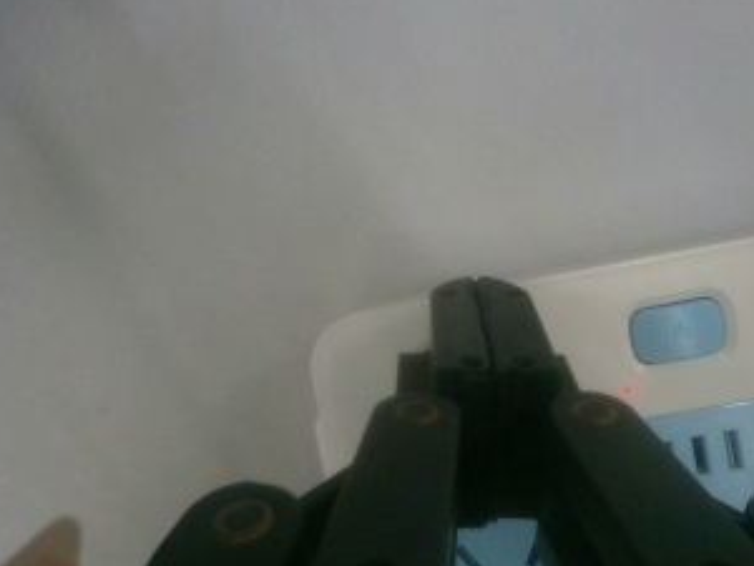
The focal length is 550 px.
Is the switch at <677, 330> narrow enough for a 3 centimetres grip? Yes.
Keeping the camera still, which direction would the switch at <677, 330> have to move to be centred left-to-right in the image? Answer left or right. Left.
